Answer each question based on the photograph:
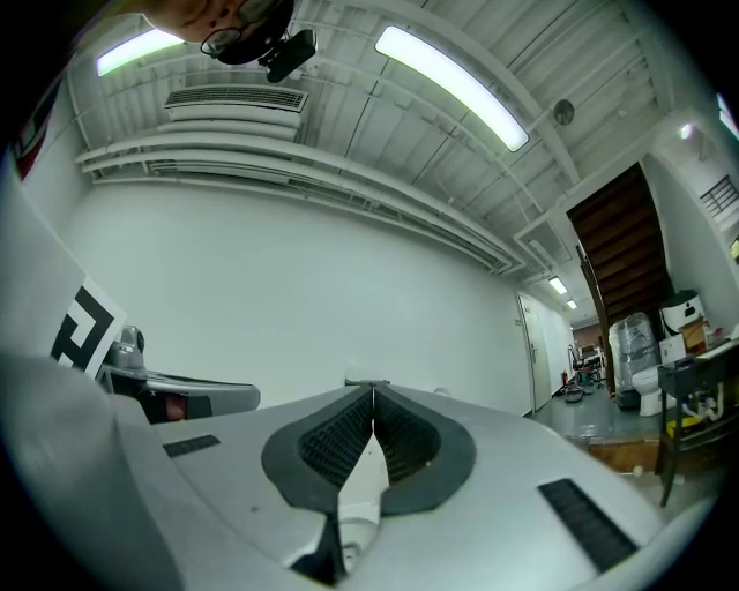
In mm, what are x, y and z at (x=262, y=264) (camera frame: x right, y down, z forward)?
(-815, -236, 1168)

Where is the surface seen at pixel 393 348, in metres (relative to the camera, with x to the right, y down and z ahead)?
(0.174, 0.420, 1.381)

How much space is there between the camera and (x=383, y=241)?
5.783ft

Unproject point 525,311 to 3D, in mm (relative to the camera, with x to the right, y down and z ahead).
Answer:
(3119, 295, 2847)

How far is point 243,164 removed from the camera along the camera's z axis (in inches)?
44.25

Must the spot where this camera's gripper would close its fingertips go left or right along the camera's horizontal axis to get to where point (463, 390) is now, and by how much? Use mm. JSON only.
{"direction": "right", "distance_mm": 945}

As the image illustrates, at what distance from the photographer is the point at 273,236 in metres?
1.275

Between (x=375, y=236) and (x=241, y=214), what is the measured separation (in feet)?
4.190

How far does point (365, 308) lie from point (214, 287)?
1137 millimetres

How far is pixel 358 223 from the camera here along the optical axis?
171.1 centimetres

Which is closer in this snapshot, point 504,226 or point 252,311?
point 252,311

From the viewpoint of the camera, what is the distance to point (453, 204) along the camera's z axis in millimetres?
1921

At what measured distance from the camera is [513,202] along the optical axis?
171.8 cm

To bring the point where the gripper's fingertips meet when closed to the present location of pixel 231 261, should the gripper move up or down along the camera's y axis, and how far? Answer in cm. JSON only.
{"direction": "up", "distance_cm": 31.2}

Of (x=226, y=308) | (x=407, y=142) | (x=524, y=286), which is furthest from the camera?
(x=524, y=286)

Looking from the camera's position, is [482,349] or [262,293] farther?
[482,349]

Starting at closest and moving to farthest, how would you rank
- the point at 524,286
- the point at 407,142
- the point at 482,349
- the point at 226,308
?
1. the point at 226,308
2. the point at 407,142
3. the point at 482,349
4. the point at 524,286

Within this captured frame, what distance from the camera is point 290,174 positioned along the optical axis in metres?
1.306

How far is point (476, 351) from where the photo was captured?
1.810 m

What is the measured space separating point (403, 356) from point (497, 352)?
1564 mm

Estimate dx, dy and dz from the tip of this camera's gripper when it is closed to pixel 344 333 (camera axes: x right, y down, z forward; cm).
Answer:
(-19.3, 21.6, 115.0)

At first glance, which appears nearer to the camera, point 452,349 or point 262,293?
point 262,293

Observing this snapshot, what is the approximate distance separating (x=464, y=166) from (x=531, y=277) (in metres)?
3.069

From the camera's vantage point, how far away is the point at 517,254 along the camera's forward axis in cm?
213.4

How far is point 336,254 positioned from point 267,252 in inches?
22.33

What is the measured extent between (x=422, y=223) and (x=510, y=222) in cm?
144.6

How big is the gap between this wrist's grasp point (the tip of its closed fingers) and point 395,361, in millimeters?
1342
